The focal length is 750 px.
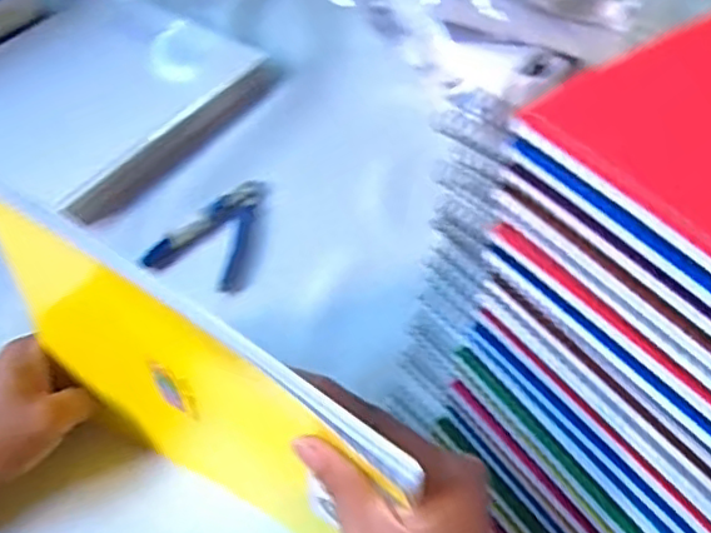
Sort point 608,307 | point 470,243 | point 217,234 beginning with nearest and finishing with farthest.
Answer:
point 608,307, point 470,243, point 217,234

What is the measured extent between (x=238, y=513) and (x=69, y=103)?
0.394 meters

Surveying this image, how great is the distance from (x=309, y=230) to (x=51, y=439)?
0.882 ft

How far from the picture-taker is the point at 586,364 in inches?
13.07

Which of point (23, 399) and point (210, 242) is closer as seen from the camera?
point (23, 399)

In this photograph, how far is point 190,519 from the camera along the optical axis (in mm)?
443

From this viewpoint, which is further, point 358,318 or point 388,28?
point 388,28

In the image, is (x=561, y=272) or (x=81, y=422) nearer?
(x=561, y=272)

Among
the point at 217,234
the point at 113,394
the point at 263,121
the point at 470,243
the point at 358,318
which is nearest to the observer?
the point at 470,243

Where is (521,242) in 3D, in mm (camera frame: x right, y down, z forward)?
(73, -11, 331)

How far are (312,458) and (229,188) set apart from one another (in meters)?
0.361

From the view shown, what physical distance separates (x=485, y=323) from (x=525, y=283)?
4.7cm

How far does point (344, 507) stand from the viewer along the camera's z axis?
301 millimetres

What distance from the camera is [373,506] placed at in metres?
0.293

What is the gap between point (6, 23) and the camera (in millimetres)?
694

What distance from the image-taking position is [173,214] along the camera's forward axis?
606 mm

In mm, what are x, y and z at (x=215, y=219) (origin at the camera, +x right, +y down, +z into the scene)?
(-112, -37, 604)

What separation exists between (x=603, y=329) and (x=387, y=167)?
0.378 meters

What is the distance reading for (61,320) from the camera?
450 mm

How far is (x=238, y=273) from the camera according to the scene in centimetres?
57.7

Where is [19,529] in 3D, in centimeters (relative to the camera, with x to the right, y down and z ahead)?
(-20.0, 15.7, 43.9)

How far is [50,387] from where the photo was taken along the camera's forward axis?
43.8 cm

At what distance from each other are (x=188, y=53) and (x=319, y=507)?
48.7 cm
